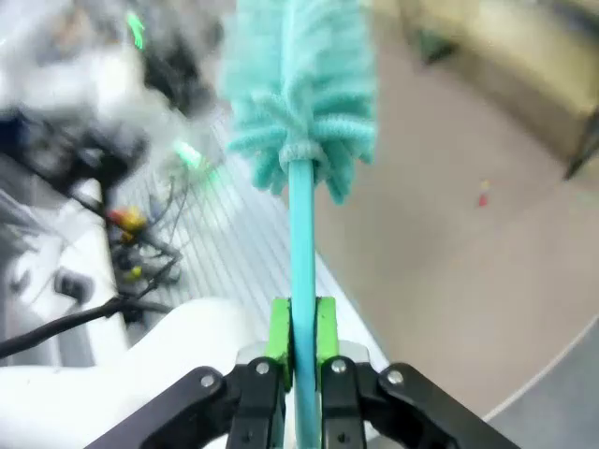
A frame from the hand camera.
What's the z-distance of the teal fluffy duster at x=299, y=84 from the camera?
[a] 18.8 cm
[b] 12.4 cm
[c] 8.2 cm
b
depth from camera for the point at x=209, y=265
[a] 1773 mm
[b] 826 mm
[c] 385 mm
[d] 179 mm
b
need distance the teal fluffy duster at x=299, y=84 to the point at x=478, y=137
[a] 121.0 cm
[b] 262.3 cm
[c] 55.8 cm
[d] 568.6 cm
c
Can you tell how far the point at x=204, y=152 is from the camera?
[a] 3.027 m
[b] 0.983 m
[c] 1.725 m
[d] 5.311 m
b
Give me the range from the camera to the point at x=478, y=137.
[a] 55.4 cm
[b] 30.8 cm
a
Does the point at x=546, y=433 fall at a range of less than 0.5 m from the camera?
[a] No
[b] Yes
a
